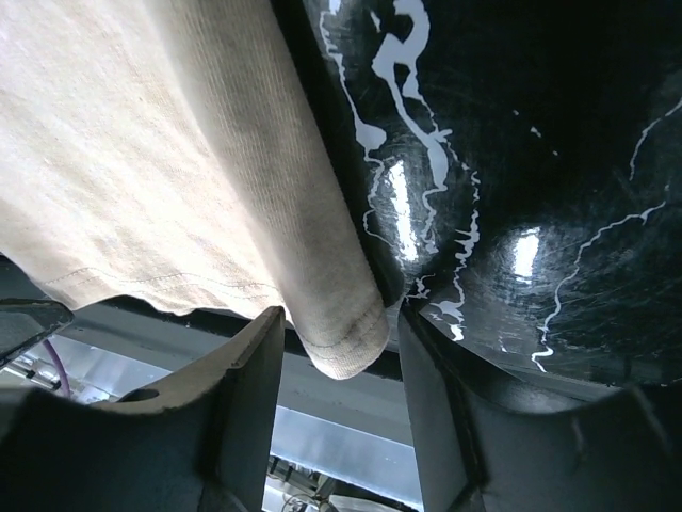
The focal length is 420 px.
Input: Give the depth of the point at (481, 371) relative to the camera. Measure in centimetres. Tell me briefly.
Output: The point at (481, 371) sits 8.7 centimetres from the camera.
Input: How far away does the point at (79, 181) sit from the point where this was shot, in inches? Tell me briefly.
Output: The point at (79, 181) appears at a camera distance of 5.7 inches.
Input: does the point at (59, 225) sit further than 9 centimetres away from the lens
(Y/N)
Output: Y
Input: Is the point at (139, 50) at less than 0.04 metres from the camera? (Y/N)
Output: N
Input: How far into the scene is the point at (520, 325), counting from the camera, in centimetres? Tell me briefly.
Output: The estimated depth of the point at (520, 325) from the camera is 13.1 centimetres.
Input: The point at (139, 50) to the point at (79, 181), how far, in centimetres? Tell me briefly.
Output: The distance from the point at (139, 50) to the point at (79, 181) is 7.3 centimetres.
